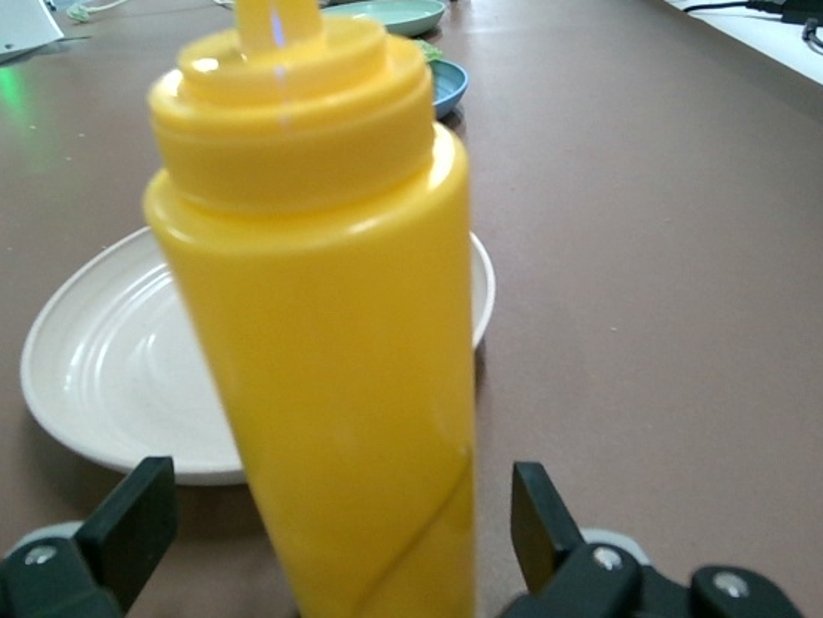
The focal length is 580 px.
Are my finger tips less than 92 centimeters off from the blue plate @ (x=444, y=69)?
yes
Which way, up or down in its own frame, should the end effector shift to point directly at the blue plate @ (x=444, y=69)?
up
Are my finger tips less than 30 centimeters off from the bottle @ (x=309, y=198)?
yes
